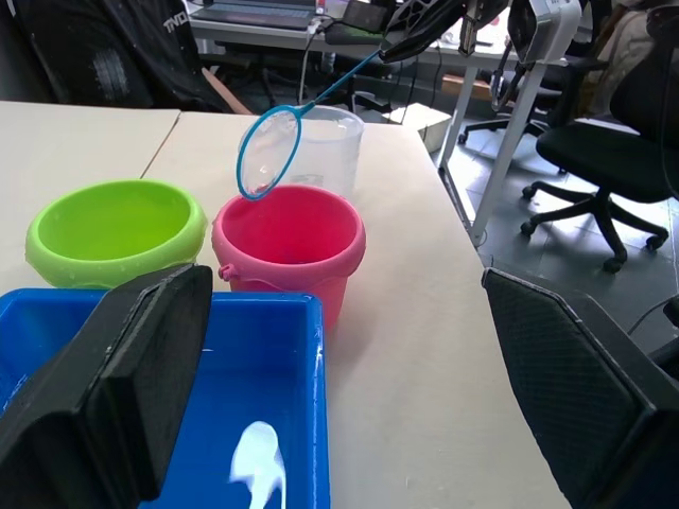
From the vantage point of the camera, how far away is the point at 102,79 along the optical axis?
3.113 feet

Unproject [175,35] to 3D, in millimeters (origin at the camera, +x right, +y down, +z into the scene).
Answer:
(-375, -516, 965)

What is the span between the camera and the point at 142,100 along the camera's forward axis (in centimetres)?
99.2

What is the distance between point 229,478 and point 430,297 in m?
0.233

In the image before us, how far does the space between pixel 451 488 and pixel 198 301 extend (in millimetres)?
238

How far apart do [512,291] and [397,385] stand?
0.806 feet

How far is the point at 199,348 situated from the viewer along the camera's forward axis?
0.292 ft

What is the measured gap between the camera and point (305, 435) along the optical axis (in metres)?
0.198

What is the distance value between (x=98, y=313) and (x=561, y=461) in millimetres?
81

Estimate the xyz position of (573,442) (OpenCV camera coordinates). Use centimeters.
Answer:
(3.9, 3.1, 6.7)

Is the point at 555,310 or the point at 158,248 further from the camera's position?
the point at 158,248

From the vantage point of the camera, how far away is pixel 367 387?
310 millimetres

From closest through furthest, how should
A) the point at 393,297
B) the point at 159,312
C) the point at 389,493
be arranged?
1. the point at 159,312
2. the point at 389,493
3. the point at 393,297

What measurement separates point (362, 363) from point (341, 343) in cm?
2.5

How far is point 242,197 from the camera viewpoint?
1.029ft

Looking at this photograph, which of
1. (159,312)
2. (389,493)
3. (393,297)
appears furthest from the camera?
(393,297)

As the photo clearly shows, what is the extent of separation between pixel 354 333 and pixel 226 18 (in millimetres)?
1103

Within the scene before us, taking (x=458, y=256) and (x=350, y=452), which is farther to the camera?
(x=458, y=256)

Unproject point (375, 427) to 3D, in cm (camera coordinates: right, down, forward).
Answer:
(2.7, 11.8, 28.5)

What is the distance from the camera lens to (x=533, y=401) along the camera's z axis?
78 mm

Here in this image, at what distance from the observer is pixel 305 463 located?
0.611ft

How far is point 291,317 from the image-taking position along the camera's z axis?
26.1 cm

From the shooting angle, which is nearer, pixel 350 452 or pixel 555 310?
pixel 555 310
